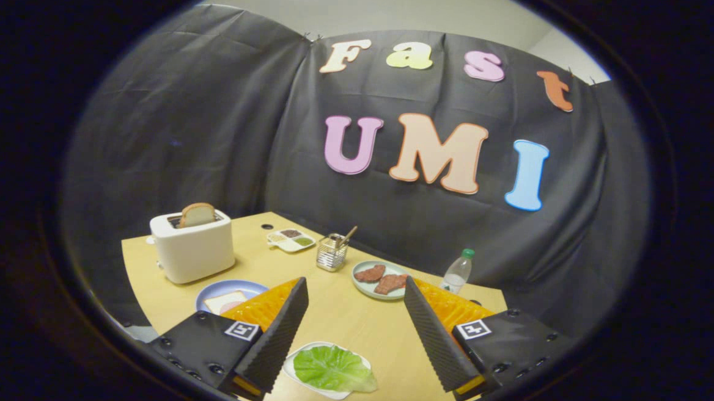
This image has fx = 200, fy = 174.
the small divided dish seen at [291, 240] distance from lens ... 74.1 cm
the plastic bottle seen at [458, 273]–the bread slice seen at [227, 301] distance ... 54.8 cm
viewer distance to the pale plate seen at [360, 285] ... 51.6 cm
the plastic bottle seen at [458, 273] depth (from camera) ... 41.9 cm
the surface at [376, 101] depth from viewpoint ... 80.8 cm
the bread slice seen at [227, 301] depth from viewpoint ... 31.7 cm
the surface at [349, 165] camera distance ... 89.5 cm
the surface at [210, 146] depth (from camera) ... 72.5 cm
